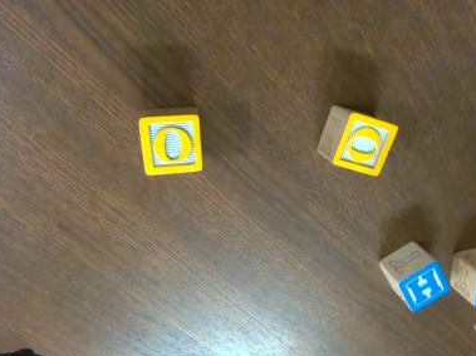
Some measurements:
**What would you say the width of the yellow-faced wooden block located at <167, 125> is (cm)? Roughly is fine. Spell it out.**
three centimetres

